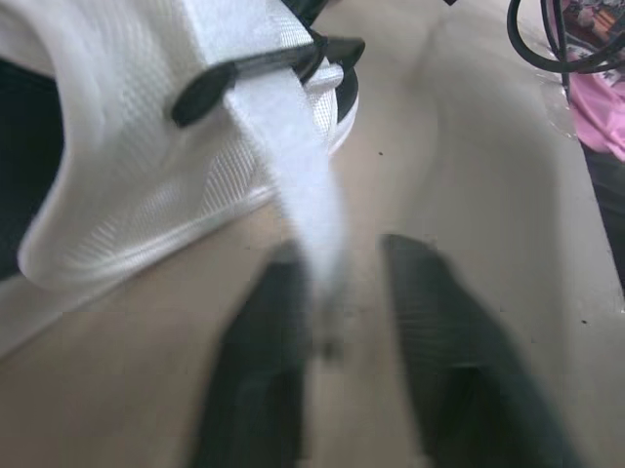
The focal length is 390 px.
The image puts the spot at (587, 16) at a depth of 0.733 m.
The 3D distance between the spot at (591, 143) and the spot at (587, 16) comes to 0.241 m.
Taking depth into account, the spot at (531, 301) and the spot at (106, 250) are 0.158 m apart.
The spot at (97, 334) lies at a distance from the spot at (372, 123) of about 0.156 m.
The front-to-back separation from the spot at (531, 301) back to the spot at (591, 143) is 0.589 m.
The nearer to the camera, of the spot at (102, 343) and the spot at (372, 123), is the spot at (102, 343).
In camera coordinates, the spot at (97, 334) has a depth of 0.099 m.
